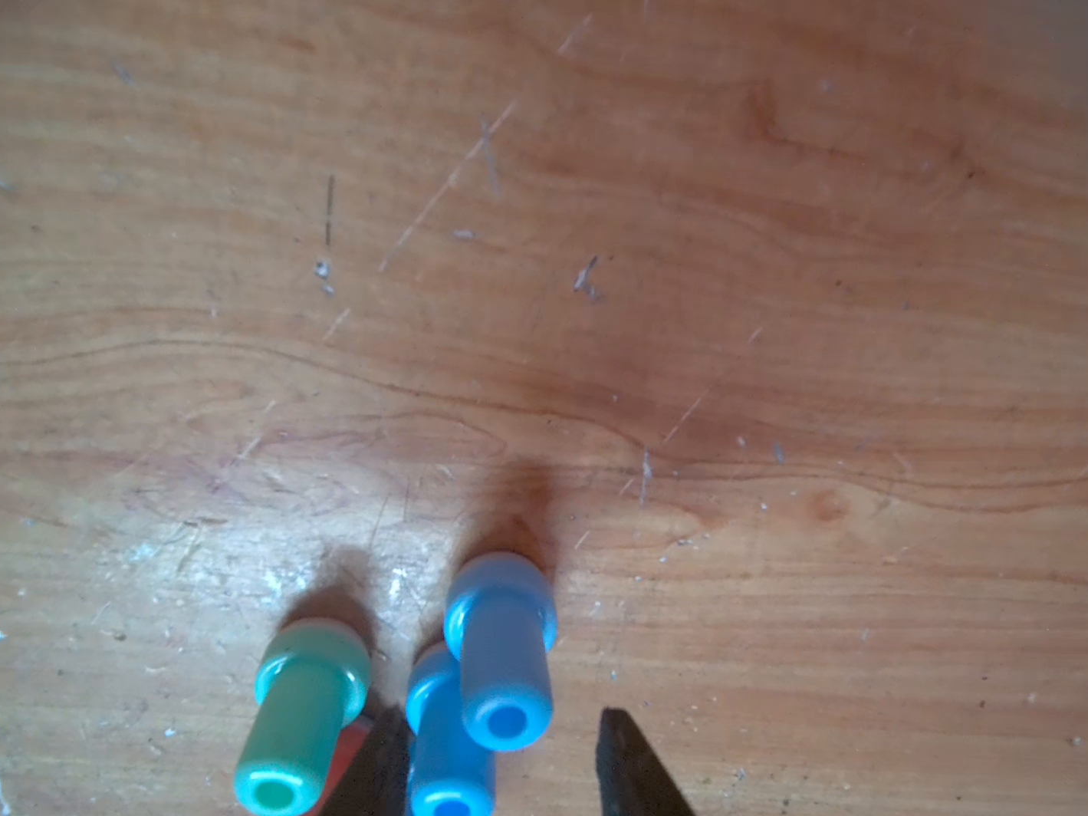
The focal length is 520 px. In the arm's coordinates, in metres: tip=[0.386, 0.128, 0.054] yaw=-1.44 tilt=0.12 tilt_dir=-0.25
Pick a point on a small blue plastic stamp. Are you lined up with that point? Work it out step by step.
Small blue plastic stamp: pixel (498, 611)
Where the gripper would land: (509, 733)
Error right in the picture ≈ -0.002 m
Error up in the picture ≈ 0.012 m
Picture right, in the arm's axes = (cos(yaw), sin(yaw)) = (cos(-1.44), sin(-1.44)) = (0.130, -0.991)
Picture up, in the arm's axes = (-sin(yaw), cos(yaw)) = (0.991, 0.130)
Move = error right × picture right + error up × picture up = -0.002 × (0.130, -0.991) + 0.012 × (0.991, 0.130) = (0.012, 0.004) m
Target = tip + move = (0.386, 0.128) + (0.012, 0.004) = (0.398, 0.132) m
Length of the move = √(0.012² + 0.004²) = 0.013 m
Lined up (within 0.02 m)? 0.013 < 0.02, so yes
